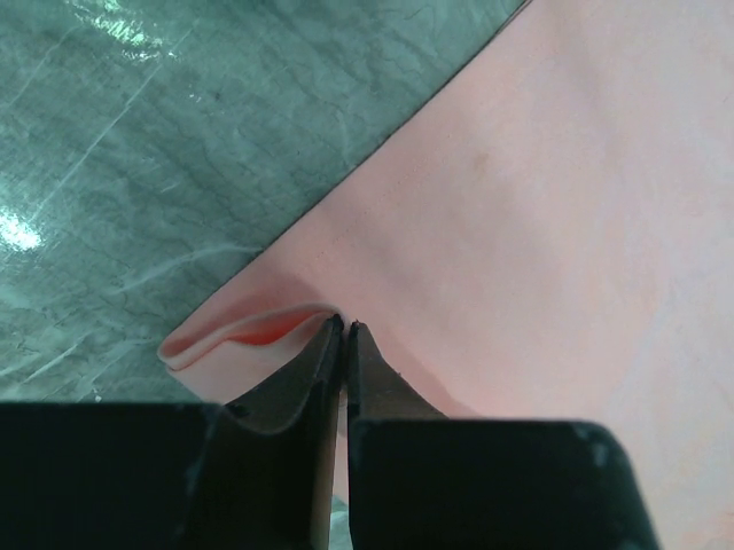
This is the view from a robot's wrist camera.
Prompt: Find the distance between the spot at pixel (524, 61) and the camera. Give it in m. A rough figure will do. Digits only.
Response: 0.20

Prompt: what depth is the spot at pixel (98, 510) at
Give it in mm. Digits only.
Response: 29

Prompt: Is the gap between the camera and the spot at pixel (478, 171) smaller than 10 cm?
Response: nope

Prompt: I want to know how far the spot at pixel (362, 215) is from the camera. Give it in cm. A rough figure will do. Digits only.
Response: 19

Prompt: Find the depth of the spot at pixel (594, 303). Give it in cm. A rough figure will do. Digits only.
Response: 28

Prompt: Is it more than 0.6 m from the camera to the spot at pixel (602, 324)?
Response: nope

